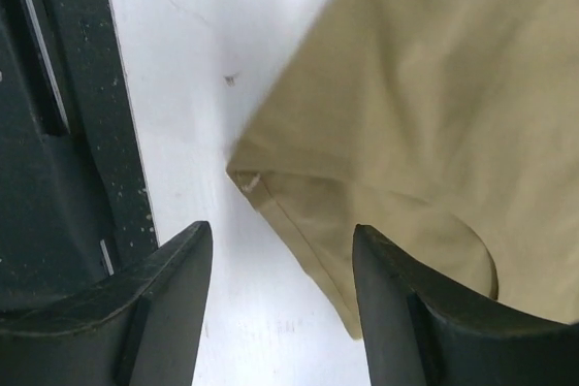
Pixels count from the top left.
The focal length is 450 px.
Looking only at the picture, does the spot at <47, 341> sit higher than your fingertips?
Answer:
no
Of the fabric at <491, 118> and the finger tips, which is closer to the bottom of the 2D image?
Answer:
the finger tips
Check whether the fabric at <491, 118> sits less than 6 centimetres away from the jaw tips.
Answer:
no
